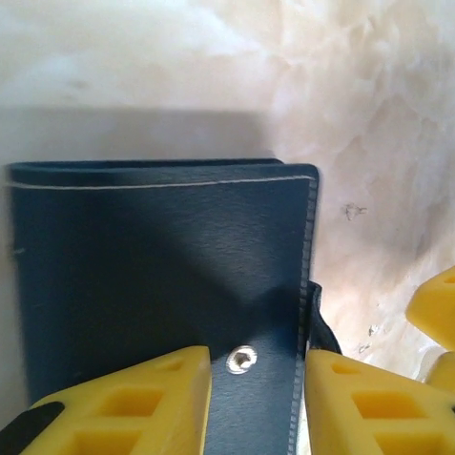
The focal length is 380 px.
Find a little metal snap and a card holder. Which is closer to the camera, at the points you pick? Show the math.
Little metal snap: at (240, 358), depth ≈ 10.3 cm
Card holder: at (148, 264), depth ≈ 8.2 cm
Compare the depths: 8.2 < 10.3
Answer: card holder
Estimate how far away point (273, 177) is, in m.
0.10
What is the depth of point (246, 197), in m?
0.09
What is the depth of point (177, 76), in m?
0.10
